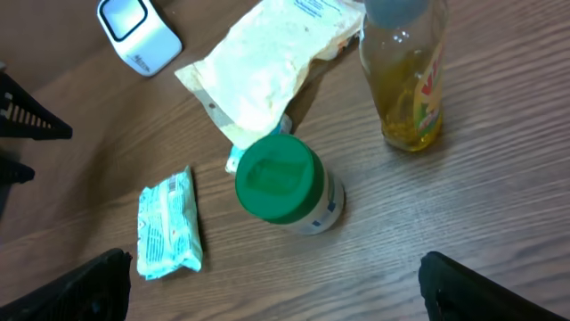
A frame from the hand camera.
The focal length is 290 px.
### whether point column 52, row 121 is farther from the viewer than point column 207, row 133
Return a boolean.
False

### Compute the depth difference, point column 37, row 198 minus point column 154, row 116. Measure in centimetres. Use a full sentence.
Along the optical axis, point column 37, row 198 is offset behind point column 154, row 116 by 6.8cm.

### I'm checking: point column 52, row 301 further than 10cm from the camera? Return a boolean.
False

